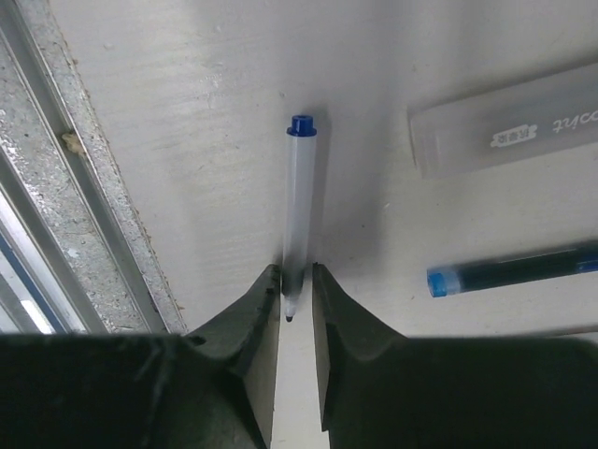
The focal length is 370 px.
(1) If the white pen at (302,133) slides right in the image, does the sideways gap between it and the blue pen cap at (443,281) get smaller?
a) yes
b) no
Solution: a)
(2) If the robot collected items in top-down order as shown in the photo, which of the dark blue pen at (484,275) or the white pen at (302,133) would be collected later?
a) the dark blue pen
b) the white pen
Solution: a)
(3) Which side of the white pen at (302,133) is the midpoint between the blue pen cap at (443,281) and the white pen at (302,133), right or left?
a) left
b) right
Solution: b)
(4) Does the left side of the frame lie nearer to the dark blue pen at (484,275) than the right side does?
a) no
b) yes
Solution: a)
